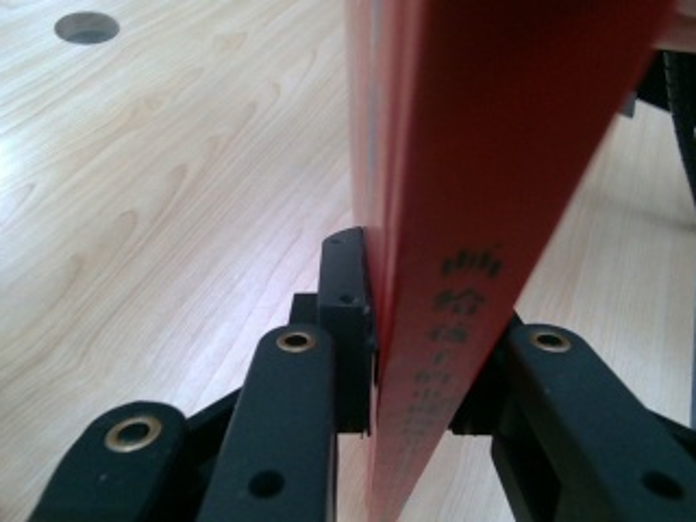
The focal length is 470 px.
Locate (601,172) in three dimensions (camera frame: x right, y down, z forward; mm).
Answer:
(212, -74, 393)

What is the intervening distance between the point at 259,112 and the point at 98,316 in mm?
197

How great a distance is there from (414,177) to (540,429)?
4.1cm

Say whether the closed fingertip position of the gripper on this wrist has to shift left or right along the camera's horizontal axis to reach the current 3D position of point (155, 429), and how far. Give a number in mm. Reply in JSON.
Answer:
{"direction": "left", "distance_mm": 34}

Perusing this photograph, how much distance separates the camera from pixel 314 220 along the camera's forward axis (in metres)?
0.314

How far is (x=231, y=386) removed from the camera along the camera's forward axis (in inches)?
9.51

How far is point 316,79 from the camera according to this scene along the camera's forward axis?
404mm

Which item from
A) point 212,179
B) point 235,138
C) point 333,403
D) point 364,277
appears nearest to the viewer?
point 333,403

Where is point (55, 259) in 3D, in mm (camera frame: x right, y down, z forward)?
(-166, -1, 265)

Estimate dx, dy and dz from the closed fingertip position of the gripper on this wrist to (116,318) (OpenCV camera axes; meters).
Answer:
(-0.133, 0.029, 0.140)

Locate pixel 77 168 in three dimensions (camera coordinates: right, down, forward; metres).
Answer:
(-0.176, -0.060, 0.305)

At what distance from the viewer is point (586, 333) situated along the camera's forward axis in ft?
0.972

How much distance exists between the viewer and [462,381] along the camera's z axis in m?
0.074

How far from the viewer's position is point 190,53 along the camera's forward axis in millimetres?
395

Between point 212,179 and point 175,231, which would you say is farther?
point 212,179

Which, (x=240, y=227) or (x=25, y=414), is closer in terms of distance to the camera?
(x=25, y=414)

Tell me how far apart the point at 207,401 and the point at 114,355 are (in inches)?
2.13

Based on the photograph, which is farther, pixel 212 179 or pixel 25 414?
pixel 212 179

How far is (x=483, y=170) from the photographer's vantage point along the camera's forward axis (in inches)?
1.66

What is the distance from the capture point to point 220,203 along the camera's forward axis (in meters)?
0.309

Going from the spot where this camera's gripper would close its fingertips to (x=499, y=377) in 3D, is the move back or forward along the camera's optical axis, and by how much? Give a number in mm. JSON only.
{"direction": "back", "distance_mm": 32}

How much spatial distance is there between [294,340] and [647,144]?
46.6 cm

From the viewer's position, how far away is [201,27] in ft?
1.376

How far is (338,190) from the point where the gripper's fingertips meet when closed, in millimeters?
228

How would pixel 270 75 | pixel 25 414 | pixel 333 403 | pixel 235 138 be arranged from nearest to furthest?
pixel 333 403
pixel 25 414
pixel 235 138
pixel 270 75

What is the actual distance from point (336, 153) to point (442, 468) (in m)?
0.227

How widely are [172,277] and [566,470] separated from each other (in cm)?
25.1
